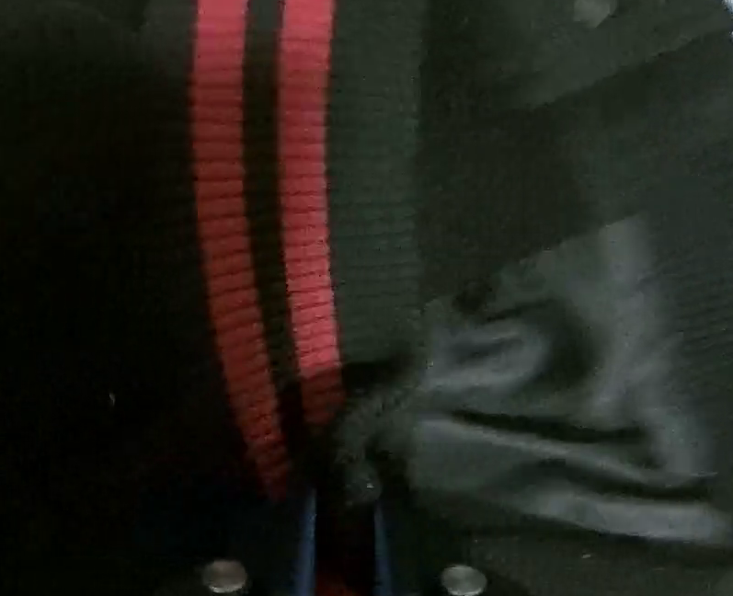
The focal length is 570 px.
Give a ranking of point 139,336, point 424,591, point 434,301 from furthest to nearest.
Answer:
point 434,301, point 139,336, point 424,591

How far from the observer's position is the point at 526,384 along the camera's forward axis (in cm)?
13.4

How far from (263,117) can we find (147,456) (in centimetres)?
7.1

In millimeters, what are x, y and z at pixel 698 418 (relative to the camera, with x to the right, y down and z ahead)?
(98, 34, 142)

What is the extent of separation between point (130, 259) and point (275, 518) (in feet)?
0.181

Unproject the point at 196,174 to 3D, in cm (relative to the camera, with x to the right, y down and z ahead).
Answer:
(-3.2, -2.4, 10.2)

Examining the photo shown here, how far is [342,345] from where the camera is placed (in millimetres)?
116

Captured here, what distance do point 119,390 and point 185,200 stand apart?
39mm

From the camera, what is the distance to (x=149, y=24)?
0.094 m

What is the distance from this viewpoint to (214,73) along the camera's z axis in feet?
0.327

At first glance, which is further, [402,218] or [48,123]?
[402,218]

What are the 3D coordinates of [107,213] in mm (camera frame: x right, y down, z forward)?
(-48, -16, 97)

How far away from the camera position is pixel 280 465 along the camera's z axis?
4.37 inches

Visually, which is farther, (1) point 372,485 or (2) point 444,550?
(1) point 372,485

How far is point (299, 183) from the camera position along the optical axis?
0.360 ft

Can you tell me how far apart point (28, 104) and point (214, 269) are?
5.0 centimetres

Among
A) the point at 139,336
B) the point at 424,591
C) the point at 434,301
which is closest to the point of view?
the point at 424,591

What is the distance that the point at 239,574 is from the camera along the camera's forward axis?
0.078 meters

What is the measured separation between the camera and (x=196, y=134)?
101 millimetres

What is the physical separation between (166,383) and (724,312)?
14.8 centimetres

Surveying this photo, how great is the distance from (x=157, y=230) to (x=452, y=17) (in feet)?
0.272

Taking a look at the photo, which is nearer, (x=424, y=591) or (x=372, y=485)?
(x=424, y=591)

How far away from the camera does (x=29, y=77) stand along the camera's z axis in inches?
3.40
